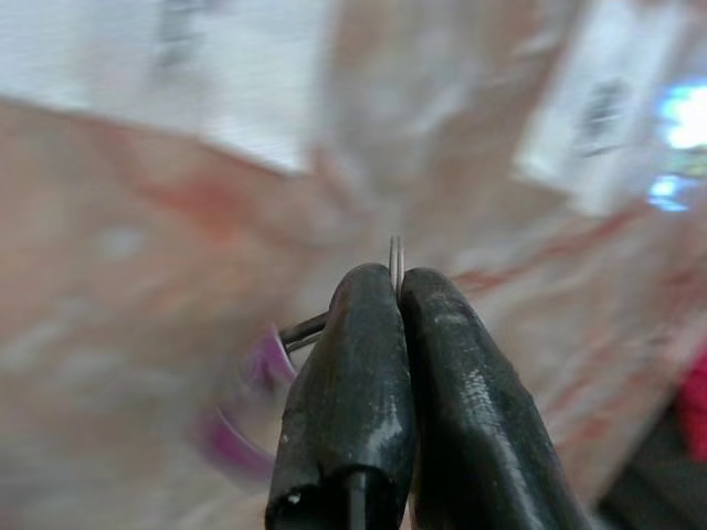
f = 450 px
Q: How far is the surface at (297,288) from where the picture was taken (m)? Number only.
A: 0.172
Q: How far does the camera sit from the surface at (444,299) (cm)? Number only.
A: 7.6
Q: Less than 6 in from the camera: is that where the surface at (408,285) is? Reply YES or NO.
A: YES.
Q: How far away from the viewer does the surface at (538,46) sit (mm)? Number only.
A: 179
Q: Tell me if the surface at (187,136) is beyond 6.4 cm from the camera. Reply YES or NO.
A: YES.
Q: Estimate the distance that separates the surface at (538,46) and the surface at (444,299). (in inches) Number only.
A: 6.0
